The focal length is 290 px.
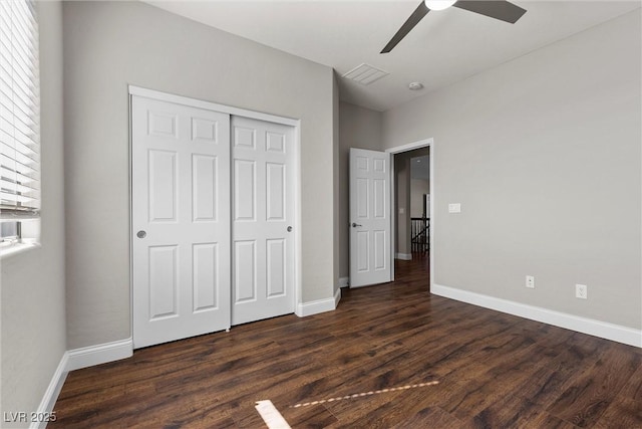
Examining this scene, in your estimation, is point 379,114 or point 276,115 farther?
point 379,114

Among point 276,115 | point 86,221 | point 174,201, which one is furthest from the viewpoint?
point 276,115

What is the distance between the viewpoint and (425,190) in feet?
42.1

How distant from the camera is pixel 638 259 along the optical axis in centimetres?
236

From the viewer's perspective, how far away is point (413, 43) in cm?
286

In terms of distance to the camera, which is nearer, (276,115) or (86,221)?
(86,221)

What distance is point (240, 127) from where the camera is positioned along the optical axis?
9.13 feet

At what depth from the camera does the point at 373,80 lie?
3.65 m

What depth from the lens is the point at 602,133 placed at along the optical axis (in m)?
2.54

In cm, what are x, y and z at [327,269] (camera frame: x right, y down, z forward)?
(7, 62, 326)

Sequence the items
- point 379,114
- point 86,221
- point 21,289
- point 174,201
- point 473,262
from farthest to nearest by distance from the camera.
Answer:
point 379,114 → point 473,262 → point 174,201 → point 86,221 → point 21,289

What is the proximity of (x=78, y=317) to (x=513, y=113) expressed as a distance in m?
4.34

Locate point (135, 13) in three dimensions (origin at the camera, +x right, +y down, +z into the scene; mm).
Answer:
(-1426, -1546, 2240)

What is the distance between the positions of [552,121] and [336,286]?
2808 millimetres

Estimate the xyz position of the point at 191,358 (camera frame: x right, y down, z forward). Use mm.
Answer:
(-964, 1065, 2158)

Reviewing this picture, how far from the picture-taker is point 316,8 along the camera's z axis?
2357 mm

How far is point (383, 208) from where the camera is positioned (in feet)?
14.7

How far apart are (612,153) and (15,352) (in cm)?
408

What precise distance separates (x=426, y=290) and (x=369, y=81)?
9.50ft

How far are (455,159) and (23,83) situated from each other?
3.88 m

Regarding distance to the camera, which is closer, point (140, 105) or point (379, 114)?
point (140, 105)

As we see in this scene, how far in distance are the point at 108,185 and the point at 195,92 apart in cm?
102

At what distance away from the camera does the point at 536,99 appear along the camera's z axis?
9.73ft
